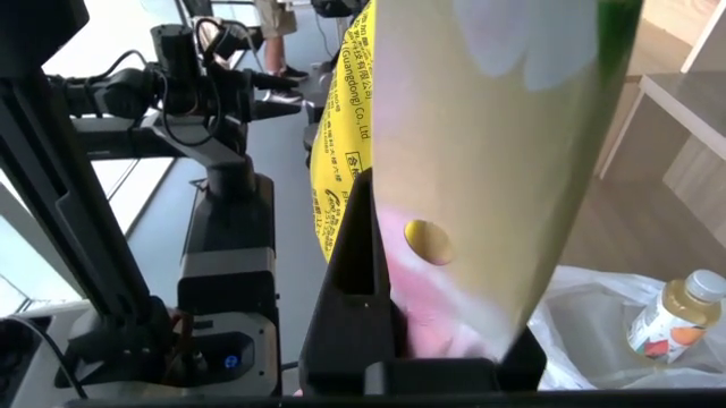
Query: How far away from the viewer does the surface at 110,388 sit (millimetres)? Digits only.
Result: 428
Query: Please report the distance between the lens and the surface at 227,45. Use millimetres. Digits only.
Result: 584
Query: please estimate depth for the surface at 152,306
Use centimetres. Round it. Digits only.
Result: 42
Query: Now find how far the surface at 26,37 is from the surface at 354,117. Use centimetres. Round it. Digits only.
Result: 25
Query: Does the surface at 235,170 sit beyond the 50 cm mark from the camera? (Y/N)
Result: Y
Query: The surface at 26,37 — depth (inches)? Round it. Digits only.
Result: 9
